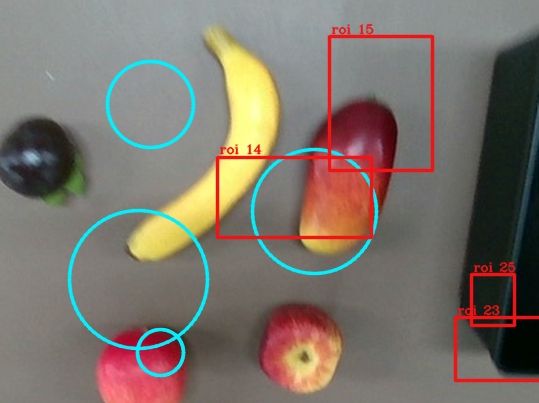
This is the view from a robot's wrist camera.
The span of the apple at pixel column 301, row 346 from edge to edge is 64 mm.
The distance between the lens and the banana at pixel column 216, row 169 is 459 mm.
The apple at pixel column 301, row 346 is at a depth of 477 mm.
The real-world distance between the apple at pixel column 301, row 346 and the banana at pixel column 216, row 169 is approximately 155 mm.
